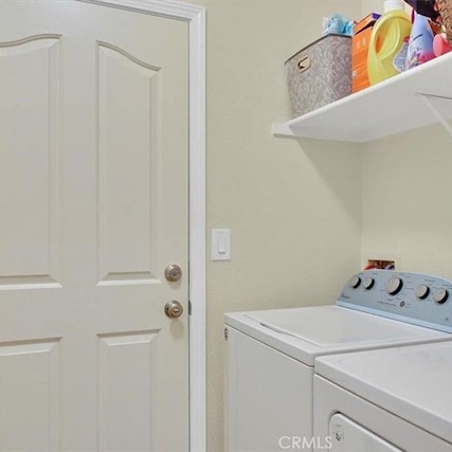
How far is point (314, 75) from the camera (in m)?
1.74
